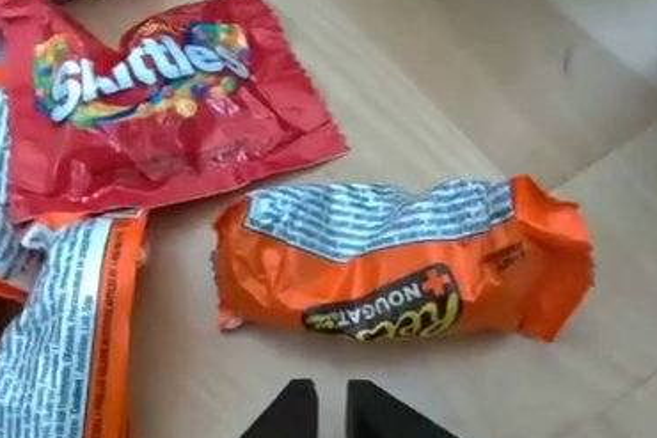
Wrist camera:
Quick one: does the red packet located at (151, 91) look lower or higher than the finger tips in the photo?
higher

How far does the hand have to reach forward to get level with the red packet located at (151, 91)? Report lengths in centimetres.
roughly 5.4 centimetres

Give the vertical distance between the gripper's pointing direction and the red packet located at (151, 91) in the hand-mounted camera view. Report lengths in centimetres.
5.3 centimetres up

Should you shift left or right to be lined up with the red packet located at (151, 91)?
left

